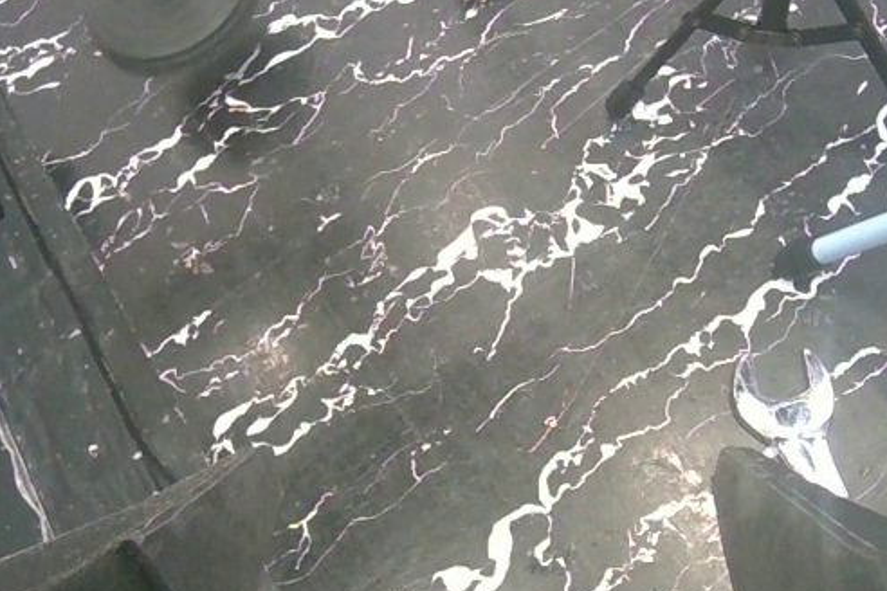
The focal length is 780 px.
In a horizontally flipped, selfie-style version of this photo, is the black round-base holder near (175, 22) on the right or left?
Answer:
right
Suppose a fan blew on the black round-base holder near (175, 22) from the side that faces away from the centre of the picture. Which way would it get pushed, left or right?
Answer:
right
